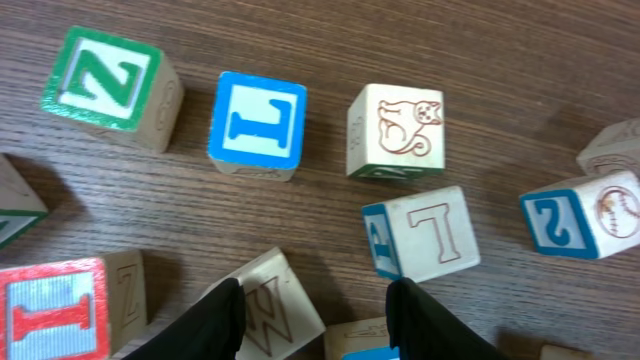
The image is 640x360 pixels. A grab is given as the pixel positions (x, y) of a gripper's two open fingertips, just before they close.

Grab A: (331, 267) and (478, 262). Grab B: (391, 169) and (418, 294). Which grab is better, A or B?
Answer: A

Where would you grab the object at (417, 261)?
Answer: [[325, 240], [475, 216]]

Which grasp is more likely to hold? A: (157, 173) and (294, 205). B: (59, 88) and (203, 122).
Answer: B

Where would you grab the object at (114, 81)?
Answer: [[133, 24], [139, 190]]

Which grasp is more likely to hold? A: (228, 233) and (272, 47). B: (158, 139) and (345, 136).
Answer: A

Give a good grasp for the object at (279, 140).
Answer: [[193, 126], [324, 149]]

